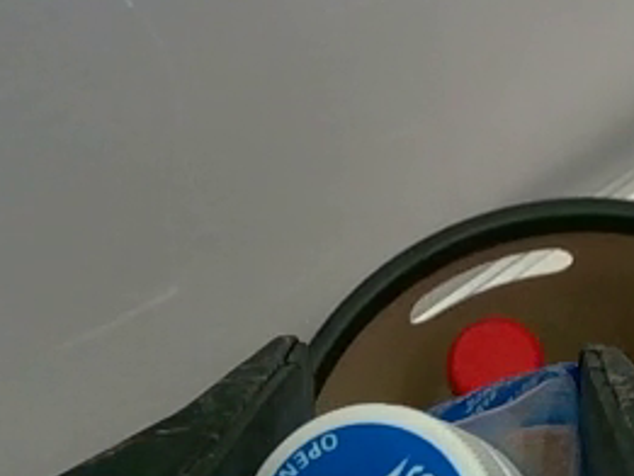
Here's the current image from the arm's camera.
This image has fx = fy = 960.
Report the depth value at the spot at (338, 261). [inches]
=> About 20.2 inches from the camera.
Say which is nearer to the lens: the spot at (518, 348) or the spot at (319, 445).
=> That's the spot at (319, 445).
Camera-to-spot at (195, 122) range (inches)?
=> Approximately 15.1 inches.
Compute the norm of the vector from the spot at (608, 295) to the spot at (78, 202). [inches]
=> Close to 7.9 inches.
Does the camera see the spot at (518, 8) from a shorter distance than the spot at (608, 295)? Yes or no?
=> No.
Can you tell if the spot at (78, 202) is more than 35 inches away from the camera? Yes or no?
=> No.
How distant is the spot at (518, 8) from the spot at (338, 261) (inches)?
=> I'd say 6.4 inches.
